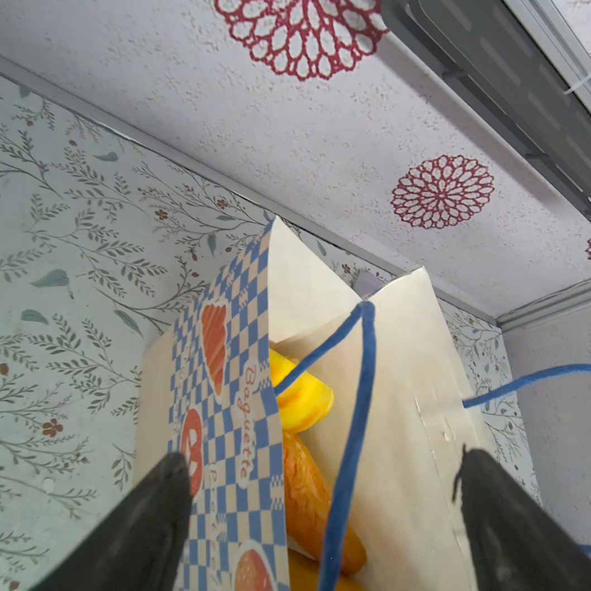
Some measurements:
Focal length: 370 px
Query: Say how far the tool tip is from the orange pastry at pixel [308, 492]. (Unit: meters)
Result: 0.247 m.
